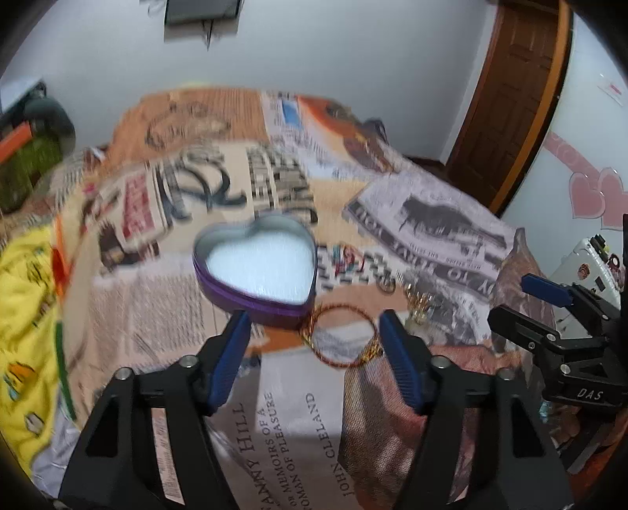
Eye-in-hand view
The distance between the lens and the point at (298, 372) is 15.1cm.
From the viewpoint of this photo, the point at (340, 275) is 23.1cm away.
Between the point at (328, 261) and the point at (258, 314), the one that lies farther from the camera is the point at (328, 261).
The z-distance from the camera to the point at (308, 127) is 60.0cm.
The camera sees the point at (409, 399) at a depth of 7.1cm.
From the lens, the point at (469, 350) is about 18.7cm away.
